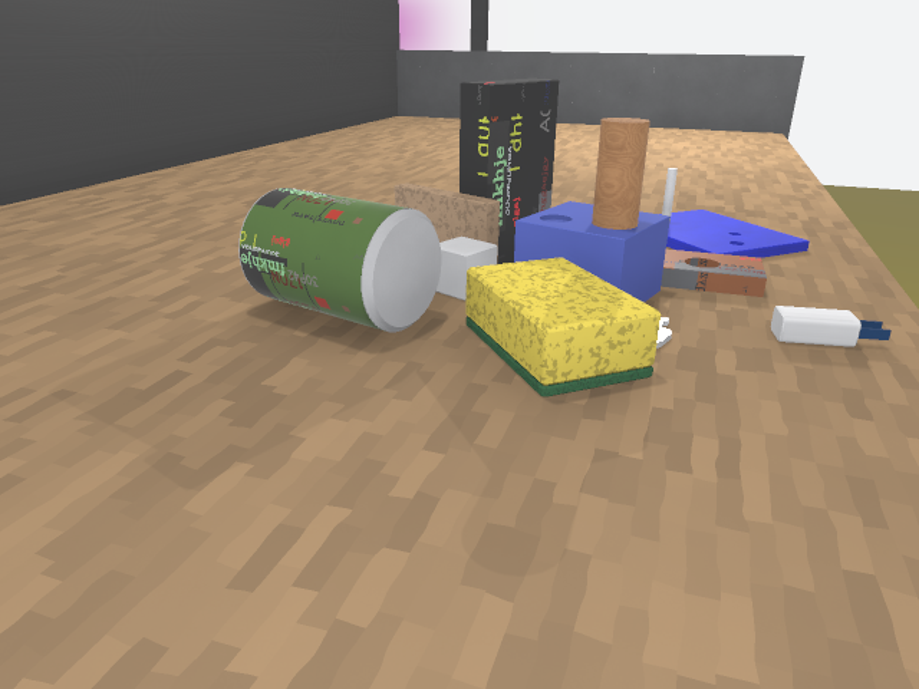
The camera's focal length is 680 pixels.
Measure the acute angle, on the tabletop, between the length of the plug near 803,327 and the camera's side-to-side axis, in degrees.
10
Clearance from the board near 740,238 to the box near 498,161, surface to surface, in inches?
4.1
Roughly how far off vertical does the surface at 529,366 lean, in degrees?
2
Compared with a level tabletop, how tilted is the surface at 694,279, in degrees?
89
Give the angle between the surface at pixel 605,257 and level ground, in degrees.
90
